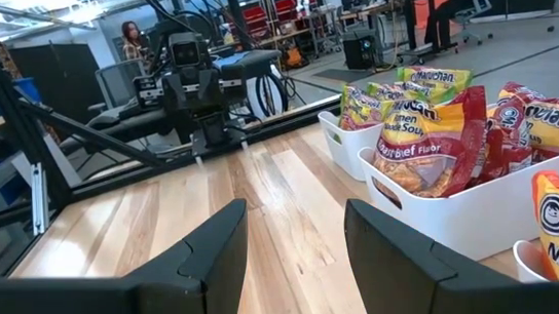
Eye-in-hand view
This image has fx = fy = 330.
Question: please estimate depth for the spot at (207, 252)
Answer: 0.07 m

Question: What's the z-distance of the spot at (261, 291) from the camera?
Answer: 0.32 m

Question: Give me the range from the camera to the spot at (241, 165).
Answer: 0.59 m

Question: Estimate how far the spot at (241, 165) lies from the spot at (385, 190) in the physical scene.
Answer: 0.32 m

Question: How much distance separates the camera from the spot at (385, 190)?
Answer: 0.32 m

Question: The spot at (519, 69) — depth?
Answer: 2.68 m

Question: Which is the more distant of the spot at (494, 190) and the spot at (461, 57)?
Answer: The spot at (461, 57)

